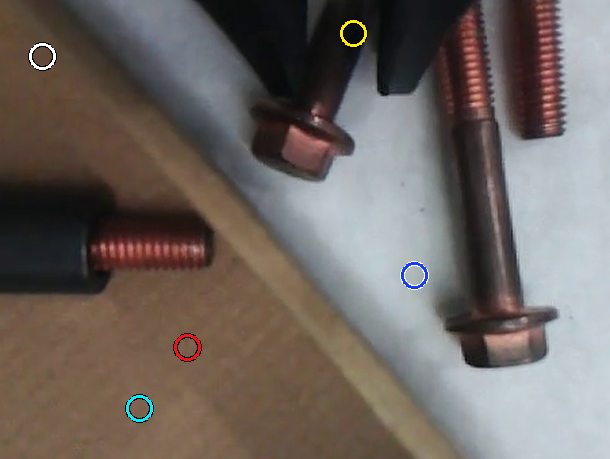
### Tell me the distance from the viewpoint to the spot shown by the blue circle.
That's 5.2 in.

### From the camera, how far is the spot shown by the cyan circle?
Roughly 5.0 in.

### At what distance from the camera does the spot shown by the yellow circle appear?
Roughly 4.3 in from the viewpoint.

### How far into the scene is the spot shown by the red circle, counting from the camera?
Close to 5.0 in.

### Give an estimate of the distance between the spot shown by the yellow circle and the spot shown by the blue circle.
Looks like 1.9 in.

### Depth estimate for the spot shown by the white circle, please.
I'd say 4.9 in.

